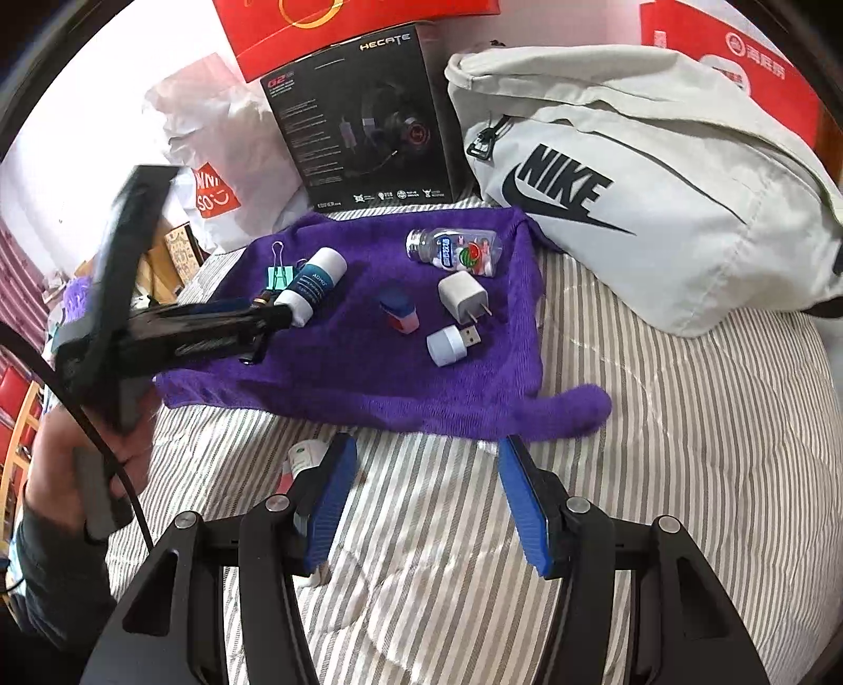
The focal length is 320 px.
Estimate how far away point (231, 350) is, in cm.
15.0
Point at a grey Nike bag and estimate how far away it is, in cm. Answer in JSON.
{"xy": [645, 165], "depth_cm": 14.8}
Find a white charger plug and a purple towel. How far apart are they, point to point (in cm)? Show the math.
White charger plug: pixel (463, 295), depth ≈ 22.7 cm
Purple towel: pixel (341, 369), depth ≈ 24.4 cm
Offset across the image ≈ 10.7 cm
Depth offset = 24.4 - 22.7 = 1.7 cm
Distance = sqrt(offset across the image^2 + depth offset^2) = sqrt(10.7^2 + 1.7^2) = 10.8 cm
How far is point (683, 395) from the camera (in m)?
0.175
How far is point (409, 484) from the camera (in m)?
0.187
